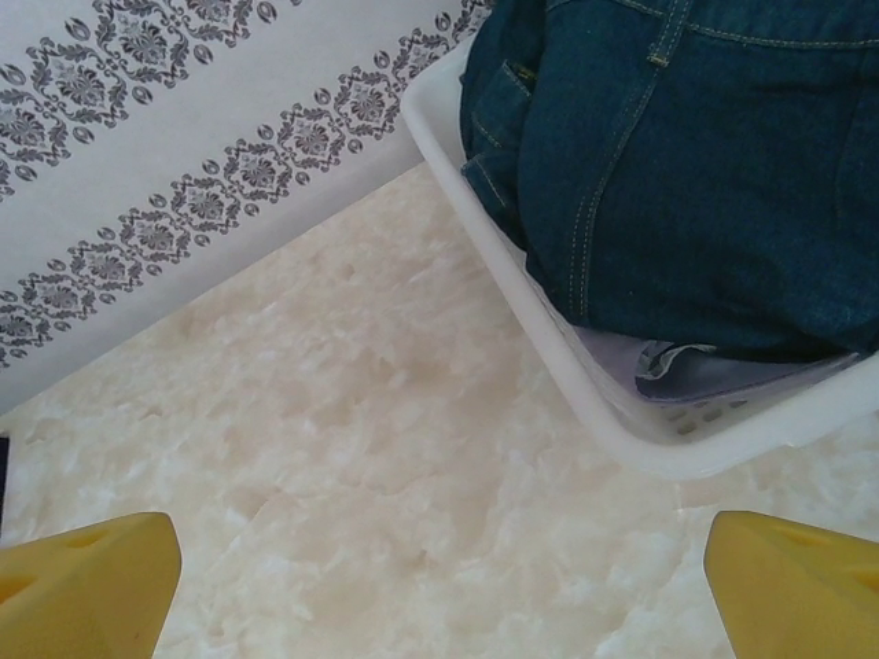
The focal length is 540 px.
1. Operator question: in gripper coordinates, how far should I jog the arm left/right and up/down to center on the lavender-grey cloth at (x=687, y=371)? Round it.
right by 5 inches, down by 3 inches
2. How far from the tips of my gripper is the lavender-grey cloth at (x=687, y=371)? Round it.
9 inches
